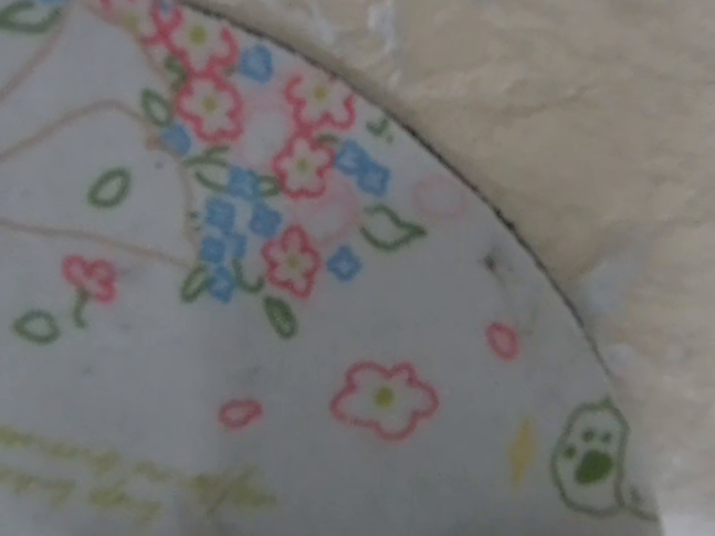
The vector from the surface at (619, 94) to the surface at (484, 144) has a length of 0.014 metres.
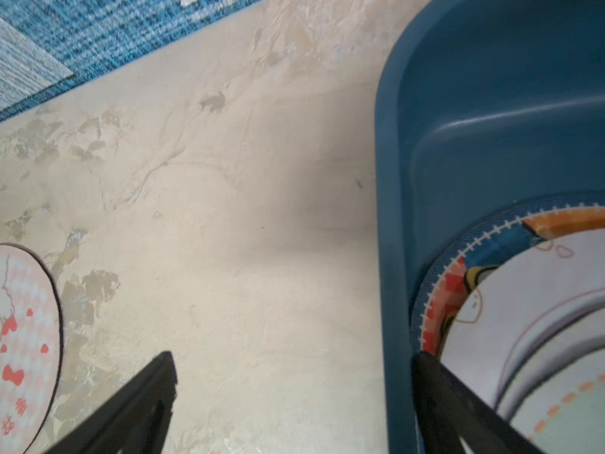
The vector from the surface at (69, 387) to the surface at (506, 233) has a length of 0.314 metres.
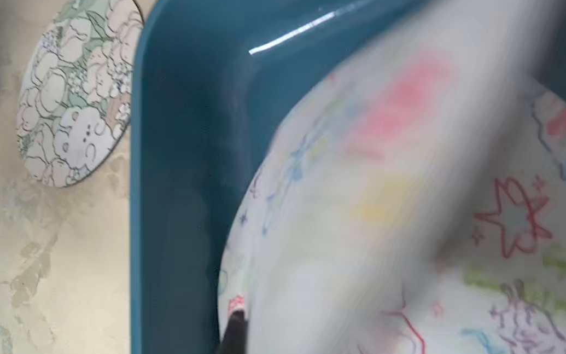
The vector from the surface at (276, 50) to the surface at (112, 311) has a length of 0.208 metres.
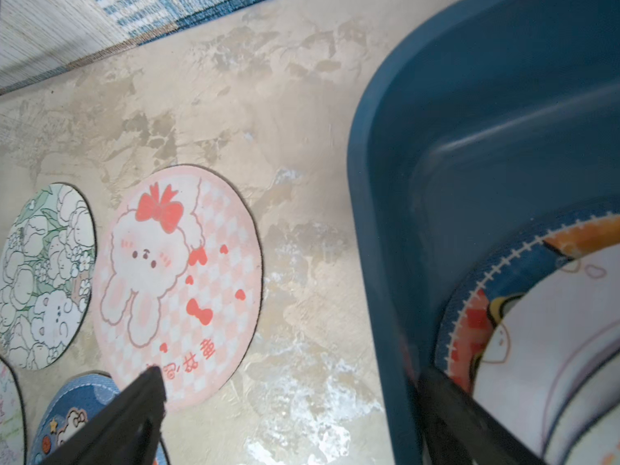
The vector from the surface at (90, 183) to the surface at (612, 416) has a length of 0.394 metres.
